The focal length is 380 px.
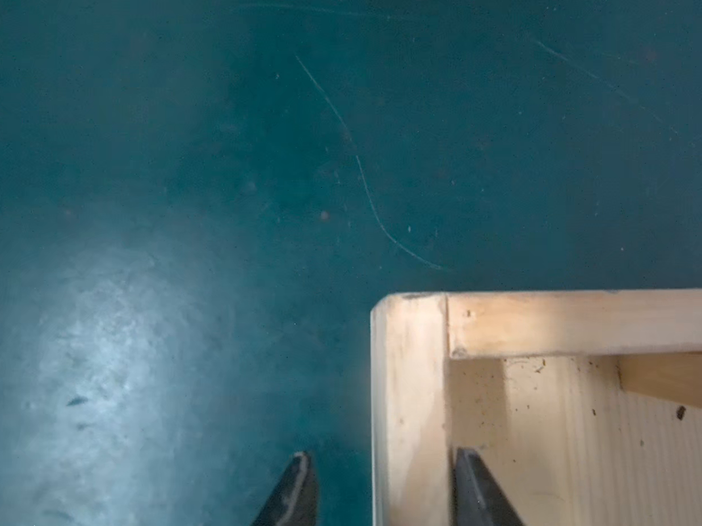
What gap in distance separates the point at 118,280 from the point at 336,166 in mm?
93

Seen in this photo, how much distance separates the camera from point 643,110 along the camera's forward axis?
0.171 m

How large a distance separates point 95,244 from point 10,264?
0.029 m

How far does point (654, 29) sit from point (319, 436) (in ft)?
0.786

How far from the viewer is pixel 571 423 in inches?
5.44

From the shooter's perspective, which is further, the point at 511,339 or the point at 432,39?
the point at 432,39

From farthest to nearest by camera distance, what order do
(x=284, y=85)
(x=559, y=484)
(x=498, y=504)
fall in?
1. (x=284, y=85)
2. (x=559, y=484)
3. (x=498, y=504)

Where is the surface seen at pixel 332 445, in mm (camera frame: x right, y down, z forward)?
(-6, 62, 142)

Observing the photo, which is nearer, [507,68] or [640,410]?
[640,410]

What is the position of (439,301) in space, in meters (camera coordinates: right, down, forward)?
(0.021, 0.008, 0.088)

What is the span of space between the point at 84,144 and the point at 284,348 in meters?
0.110

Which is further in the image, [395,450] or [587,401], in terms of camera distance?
[587,401]

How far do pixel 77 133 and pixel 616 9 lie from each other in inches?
9.99

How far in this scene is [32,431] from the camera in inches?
5.52

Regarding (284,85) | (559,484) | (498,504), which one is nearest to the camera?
(498,504)

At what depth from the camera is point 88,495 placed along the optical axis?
0.450 ft

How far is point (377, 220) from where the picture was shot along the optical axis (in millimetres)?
157

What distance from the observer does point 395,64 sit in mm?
170

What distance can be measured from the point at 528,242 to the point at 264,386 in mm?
120

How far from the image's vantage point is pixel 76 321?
0.147 m

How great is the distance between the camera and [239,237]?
0.507 ft

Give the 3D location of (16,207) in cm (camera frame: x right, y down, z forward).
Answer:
(-12.6, -2.0, 15.4)

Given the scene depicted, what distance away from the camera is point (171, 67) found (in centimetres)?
16.7
